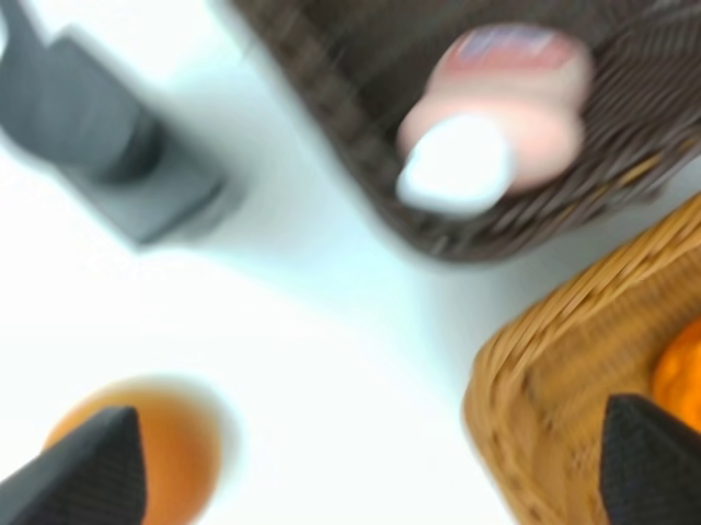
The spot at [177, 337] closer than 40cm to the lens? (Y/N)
Y

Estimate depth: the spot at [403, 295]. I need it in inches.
12

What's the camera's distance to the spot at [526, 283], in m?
0.32

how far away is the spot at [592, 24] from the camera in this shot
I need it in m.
0.32

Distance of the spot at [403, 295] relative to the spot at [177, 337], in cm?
10

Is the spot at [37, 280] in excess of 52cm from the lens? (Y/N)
N

